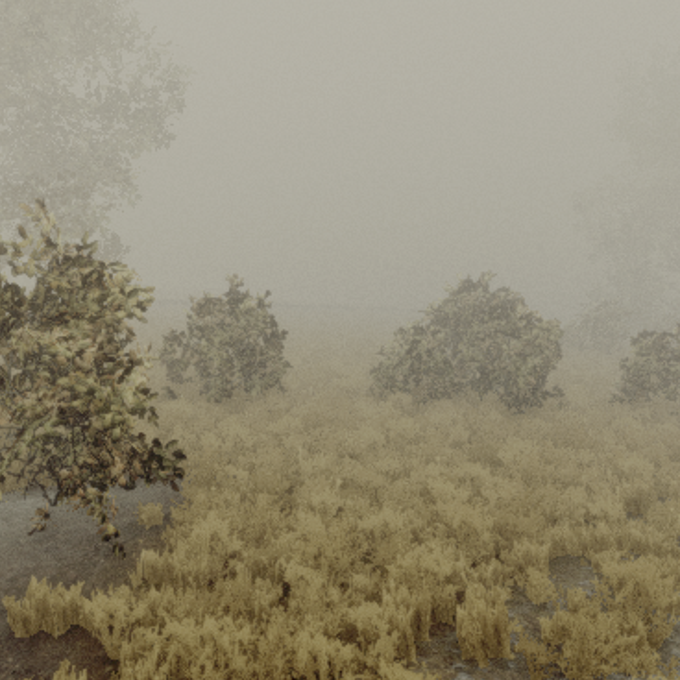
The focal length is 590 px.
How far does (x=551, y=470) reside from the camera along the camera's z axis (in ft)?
32.9

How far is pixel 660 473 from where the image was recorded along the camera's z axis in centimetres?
1092

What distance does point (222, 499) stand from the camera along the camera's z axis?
7707mm

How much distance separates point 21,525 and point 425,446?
6.71 meters

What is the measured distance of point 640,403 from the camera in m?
16.5

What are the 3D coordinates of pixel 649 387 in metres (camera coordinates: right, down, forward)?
(8.11, 1.29, 16.60)

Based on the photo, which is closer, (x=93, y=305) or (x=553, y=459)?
(x=93, y=305)

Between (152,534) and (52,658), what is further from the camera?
(152,534)

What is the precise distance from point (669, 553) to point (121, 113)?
19.0m

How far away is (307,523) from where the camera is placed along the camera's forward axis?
679 centimetres

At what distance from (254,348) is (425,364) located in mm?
4835

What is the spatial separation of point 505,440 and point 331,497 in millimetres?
6019

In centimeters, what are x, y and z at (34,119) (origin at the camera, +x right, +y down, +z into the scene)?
(-1016, -727, 1877)

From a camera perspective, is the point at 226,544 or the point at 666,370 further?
the point at 666,370

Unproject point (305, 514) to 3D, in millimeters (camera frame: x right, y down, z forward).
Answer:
(-456, 2179, 7280)

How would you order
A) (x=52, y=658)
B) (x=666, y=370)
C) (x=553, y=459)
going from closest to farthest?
(x=52, y=658) → (x=553, y=459) → (x=666, y=370)

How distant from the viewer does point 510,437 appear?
12691 millimetres

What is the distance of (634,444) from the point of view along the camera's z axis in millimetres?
12702

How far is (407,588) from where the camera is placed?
5928 mm

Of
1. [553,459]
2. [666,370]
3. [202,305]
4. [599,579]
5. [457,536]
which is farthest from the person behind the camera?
[666,370]

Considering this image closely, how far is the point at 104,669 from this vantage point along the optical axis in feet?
15.2
